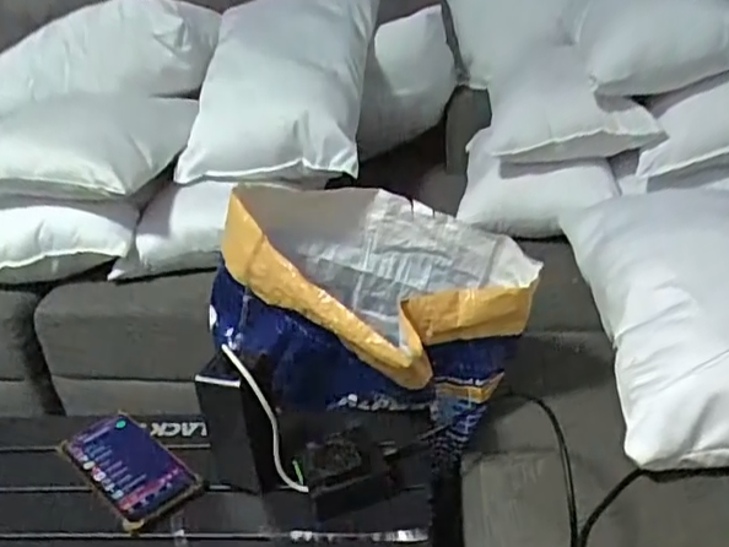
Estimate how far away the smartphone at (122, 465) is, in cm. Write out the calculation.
Edge pixels: (94, 423), (168, 511)
Physical size across the view ≈ 11.7 cm
Size in pixels = √((168 - 94)² + (511 - 423)²) = 115 px
Focal length ≈ 700 px
Distance from the camera = focal length × physical size / size in pixels = 700 × 11.7 / 115 = 71.2 cm
